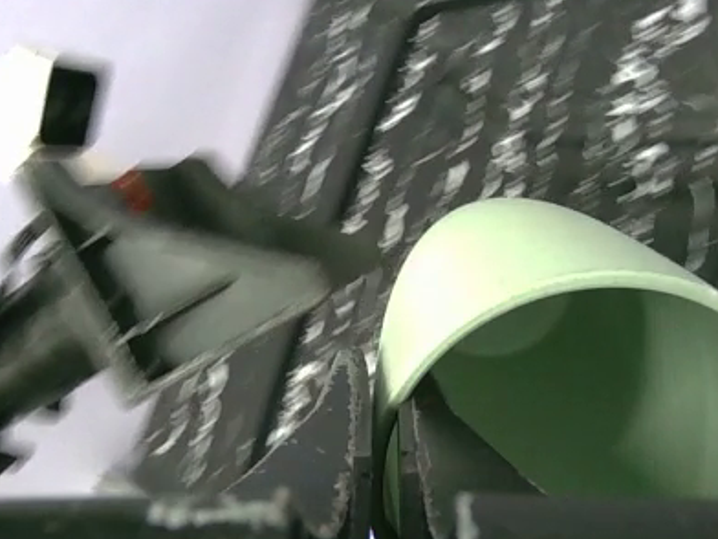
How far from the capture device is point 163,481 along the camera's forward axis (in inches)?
31.07

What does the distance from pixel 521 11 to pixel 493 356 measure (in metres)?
0.546

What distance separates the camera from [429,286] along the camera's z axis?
145 millimetres

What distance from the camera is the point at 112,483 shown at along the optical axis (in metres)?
0.853

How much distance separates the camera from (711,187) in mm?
490

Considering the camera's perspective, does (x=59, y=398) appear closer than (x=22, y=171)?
No

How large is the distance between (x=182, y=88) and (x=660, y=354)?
2.641ft

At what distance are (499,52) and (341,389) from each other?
2.019 ft

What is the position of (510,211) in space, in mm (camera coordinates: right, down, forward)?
(36, -14, 168)

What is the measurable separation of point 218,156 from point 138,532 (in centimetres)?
92.3

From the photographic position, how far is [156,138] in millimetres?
864

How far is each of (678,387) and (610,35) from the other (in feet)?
1.669

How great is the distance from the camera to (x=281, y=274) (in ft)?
0.845

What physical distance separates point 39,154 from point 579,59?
46.0 centimetres

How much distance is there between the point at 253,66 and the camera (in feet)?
3.095

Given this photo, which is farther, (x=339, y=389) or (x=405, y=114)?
(x=405, y=114)

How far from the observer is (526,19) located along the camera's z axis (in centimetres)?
66.6

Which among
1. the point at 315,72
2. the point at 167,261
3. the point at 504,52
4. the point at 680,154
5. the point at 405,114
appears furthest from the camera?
the point at 315,72

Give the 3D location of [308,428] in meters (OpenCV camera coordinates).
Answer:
(-0.007, 0.022, 0.102)

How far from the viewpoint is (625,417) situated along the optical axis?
0.571ft

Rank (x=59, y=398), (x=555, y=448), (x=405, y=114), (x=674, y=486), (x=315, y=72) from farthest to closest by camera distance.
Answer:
(x=315, y=72), (x=405, y=114), (x=59, y=398), (x=555, y=448), (x=674, y=486)

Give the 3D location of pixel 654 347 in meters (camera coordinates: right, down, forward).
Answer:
(0.072, 0.019, 0.170)
